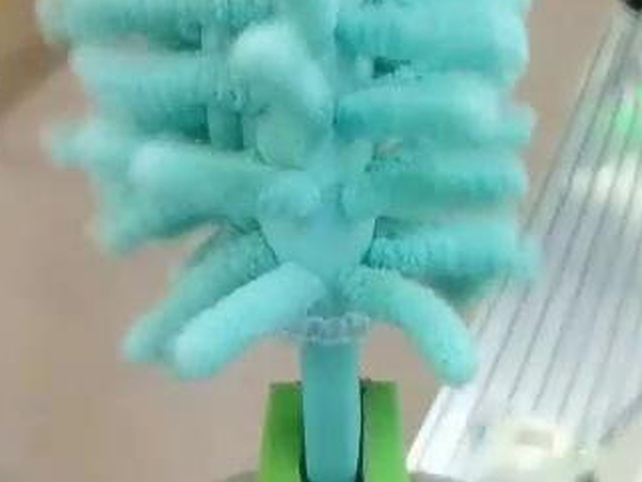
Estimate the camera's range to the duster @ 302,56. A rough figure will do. approx. 88 millimetres
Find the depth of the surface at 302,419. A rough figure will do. approx. 124 millimetres
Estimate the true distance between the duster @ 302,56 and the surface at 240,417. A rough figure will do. approx. 438 millimetres
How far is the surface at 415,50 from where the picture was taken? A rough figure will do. approx. 93 millimetres
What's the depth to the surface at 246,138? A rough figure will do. approx. 98 millimetres
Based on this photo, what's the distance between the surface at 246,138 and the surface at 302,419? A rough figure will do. approx. 53 millimetres
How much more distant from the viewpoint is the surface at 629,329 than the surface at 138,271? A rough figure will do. approx. 276 millimetres
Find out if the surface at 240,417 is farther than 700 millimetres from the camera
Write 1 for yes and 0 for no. 0
